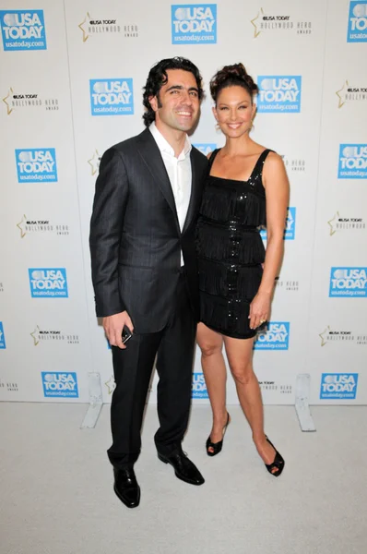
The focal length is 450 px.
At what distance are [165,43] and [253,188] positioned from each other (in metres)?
1.06

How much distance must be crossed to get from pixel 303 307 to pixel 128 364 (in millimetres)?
1303

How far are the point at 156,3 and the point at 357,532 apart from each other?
284 centimetres

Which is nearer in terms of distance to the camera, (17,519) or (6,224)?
(17,519)

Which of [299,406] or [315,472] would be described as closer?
[315,472]

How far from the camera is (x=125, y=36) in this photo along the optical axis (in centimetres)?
249

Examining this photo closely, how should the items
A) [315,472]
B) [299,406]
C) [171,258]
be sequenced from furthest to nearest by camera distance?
[299,406] > [315,472] > [171,258]

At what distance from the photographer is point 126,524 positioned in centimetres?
214

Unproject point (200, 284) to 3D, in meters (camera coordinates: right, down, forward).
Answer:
(0.09, 0.04, 2.29)

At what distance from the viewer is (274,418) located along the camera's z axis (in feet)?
9.72

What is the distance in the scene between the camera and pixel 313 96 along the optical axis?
254 centimetres

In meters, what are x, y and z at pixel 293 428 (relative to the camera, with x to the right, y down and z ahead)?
(0.70, 0.96, 2.84)

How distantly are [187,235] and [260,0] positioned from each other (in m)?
1.38

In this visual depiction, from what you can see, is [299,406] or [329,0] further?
[299,406]

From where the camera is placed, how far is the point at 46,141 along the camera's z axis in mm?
2672

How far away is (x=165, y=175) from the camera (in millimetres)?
1973

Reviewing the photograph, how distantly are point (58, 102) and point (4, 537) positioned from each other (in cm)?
228

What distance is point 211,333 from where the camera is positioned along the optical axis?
7.93 feet

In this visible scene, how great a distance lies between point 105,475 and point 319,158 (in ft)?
7.11

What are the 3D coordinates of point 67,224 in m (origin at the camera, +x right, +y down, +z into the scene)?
(-0.72, -0.33, 2.81)

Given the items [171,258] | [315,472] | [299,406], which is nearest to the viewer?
[171,258]

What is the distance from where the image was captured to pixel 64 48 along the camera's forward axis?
2521 mm

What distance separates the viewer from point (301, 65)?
2.50 meters
